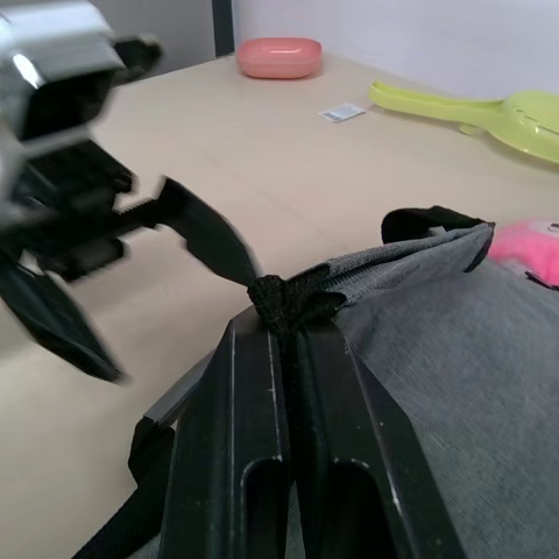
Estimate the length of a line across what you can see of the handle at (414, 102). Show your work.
Actual size: about 15.4 cm
Endpoints: (370, 95), (496, 115)
Size in pixels = sqrt((496 - 370)^2 + (115 - 95)^2) = 128 px
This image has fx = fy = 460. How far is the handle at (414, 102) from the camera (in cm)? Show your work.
Depth = focal length * actual size / size in pixels = 460 * 15.4 / 128 = 55.3 cm
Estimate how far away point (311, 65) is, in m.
0.692
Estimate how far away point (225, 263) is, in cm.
21.0
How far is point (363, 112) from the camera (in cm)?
60.2
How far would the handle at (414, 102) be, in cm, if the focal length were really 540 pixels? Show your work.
Depth = focal length * actual size / size in pixels = 540 * 15.4 / 128 = 65.0 cm
